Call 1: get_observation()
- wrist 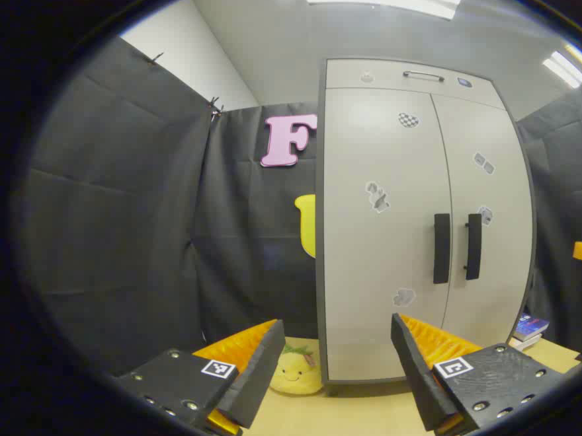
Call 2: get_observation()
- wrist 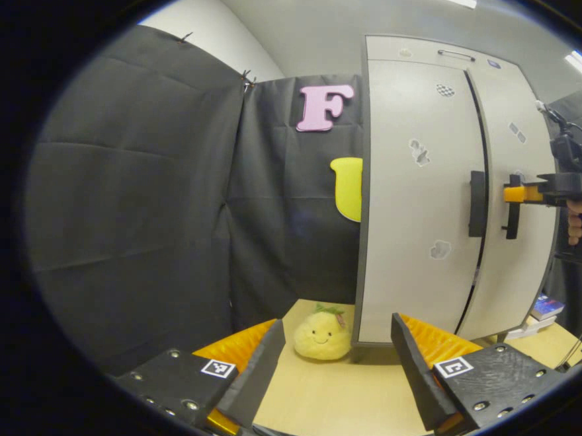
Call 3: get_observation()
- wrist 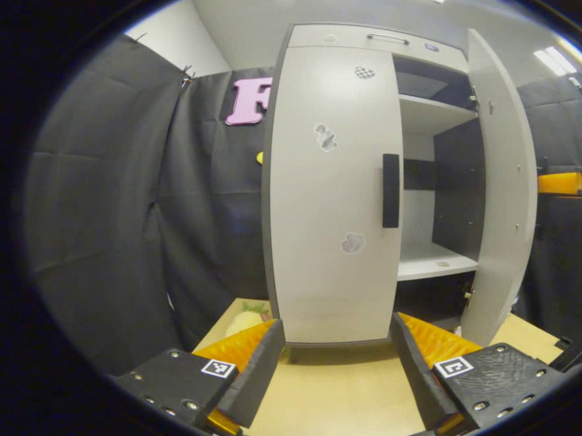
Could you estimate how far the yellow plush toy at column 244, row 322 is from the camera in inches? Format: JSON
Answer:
{"answer_in": 22.4}
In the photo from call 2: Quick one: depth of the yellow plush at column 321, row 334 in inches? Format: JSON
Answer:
{"answer_in": 22.1}
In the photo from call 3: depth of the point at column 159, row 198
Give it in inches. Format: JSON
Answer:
{"answer_in": 36.3}
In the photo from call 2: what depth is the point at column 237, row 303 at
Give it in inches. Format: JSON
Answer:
{"answer_in": 43.8}
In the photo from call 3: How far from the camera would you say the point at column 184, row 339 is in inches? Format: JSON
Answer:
{"answer_in": 38.9}
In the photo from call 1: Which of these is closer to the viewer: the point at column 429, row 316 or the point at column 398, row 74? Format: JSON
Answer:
{"answer": "point at column 429, row 316"}
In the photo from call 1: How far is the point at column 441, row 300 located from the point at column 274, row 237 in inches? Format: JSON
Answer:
{"answer_in": 30.9}
